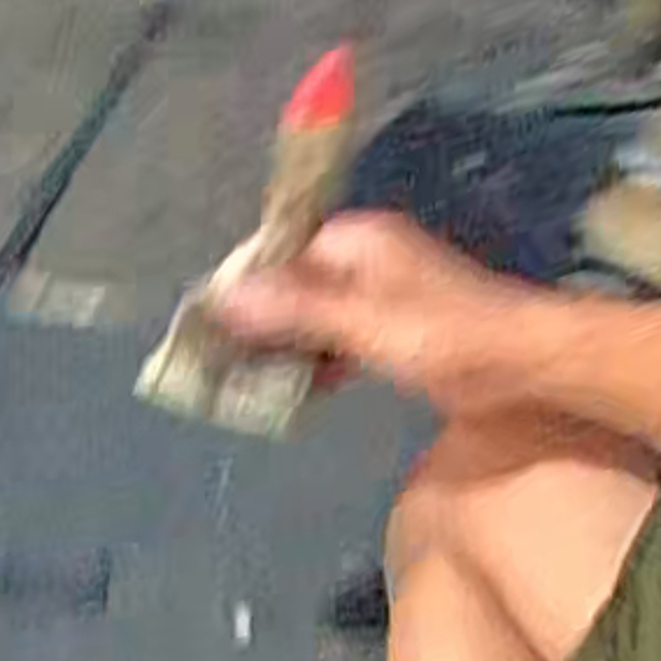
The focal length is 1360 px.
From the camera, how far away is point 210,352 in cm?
59.3

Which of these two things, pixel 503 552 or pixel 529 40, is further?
pixel 529 40

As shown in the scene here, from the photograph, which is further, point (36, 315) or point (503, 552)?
point (36, 315)

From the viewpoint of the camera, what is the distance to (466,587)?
2.032 feet

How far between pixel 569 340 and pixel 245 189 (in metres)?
0.606

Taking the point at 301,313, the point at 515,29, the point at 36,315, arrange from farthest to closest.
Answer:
the point at 515,29 → the point at 36,315 → the point at 301,313

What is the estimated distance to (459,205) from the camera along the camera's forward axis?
1.050 m

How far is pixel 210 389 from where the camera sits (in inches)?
23.84

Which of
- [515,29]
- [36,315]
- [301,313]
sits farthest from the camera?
[515,29]

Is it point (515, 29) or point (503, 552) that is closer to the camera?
point (503, 552)

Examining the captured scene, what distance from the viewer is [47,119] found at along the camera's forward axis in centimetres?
124.9

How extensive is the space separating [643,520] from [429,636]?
0.369 feet

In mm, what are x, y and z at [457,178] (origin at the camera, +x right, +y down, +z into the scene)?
(95, -114, 1057)

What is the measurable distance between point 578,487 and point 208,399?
17.1 cm

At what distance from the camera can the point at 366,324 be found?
585 mm

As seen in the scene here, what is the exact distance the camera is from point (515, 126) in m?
1.074

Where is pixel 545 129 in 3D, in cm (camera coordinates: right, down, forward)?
(16.4, -15.3, 107.9)

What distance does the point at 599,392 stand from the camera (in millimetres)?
569

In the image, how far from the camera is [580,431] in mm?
580

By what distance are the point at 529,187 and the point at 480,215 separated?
4.1cm

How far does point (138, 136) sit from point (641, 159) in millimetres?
369

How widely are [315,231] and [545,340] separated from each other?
111 mm

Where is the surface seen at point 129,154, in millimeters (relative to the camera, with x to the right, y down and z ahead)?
(-151, -132, 1025)
